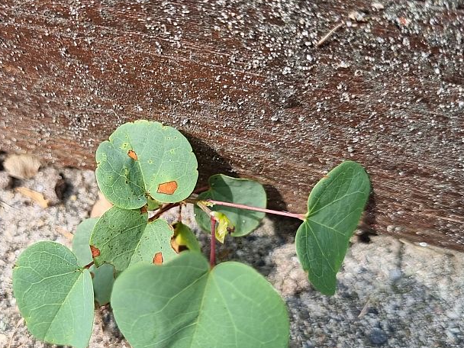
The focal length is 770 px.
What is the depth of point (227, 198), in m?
0.199
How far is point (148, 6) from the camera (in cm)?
16.7
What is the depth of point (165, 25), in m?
0.169
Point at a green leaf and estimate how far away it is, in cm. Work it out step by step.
Pixel: (203, 322)
Edges: (111, 294), (287, 343)
Apparent span = √((287 - 111)² + (343 - 294)²) = 183 px
Actual span ≈ 3.7 cm
Distance = focal length × actual span / apparent span = 770 × 3.7 / 183 = 15.6 cm
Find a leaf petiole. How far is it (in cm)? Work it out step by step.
Pixel: (253, 208)
Edges: (201, 200), (304, 217)
Apparent span = √((304 - 201)² + (217 - 200)²) = 104 px
Actual span ≈ 2.6 cm
Distance = focal length × actual span / apparent span = 770 × 2.6 / 104 = 19.2 cm
